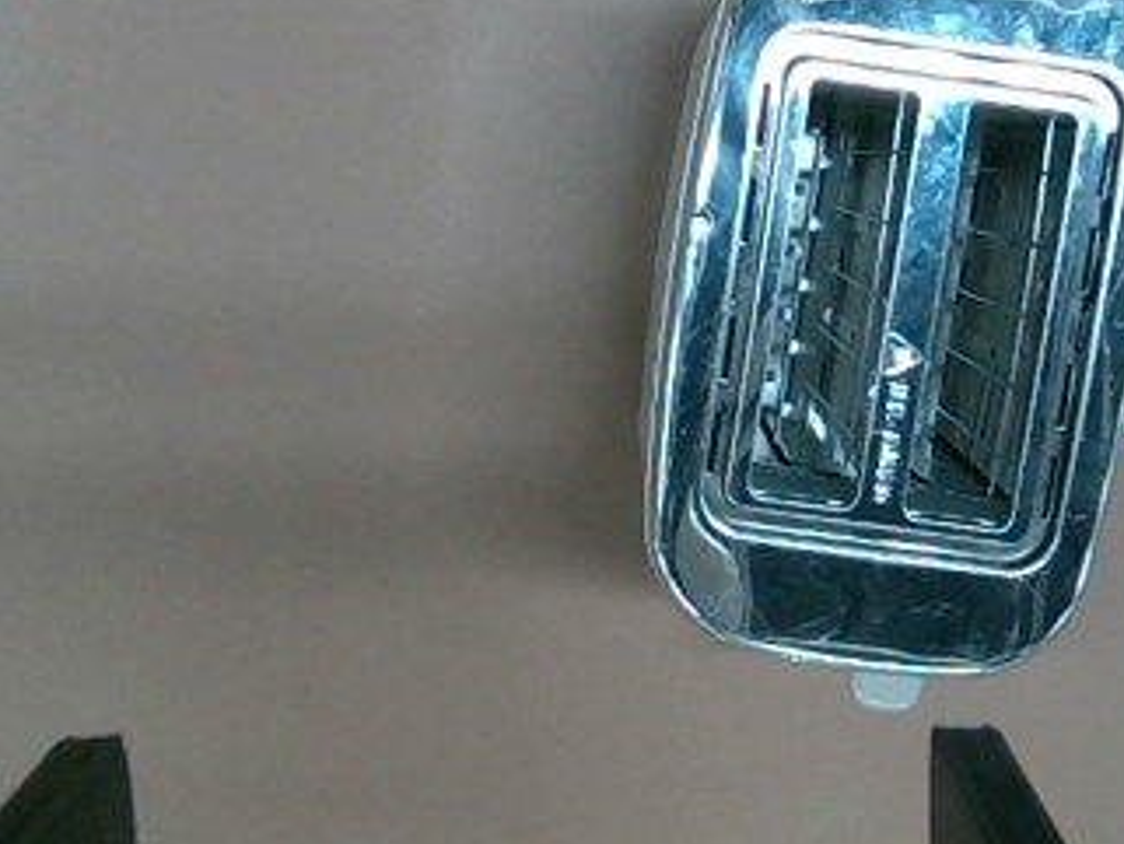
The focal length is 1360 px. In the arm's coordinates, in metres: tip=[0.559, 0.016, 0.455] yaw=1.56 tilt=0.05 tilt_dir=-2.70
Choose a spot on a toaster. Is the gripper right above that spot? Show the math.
Toaster: pixel (915, 337)
Going straight down, the gripper lands at: (611, 322)
Gap right in the picture ~ 0.103 m
Gap up in the picture ~ 0.015 m
Picture right, in the arm's axes = (cos(yaw), sin(yaw)) = (cos(1.56), sin(1.56)) = (0.011, 1.000)
Picture up, in the arm's axes = (-sin(yaw), cos(yaw)) = (-1.000, 0.011)
Move = gap right * picture right + gap up * picture up = 0.103 * (0.011, 1.000) + 0.015 * (-1.000, 0.011) = (-0.014, 0.103) m
Goal = tip + move = (0.559, 0.016) + (-0.014, 0.103) = (0.545, 0.119) m
Length of the move = sqrt((-0.014)**2 + 0.103**2) = 0.104 m
Lined up (within 0.02 m)? 0.104 >= 0.02, so no
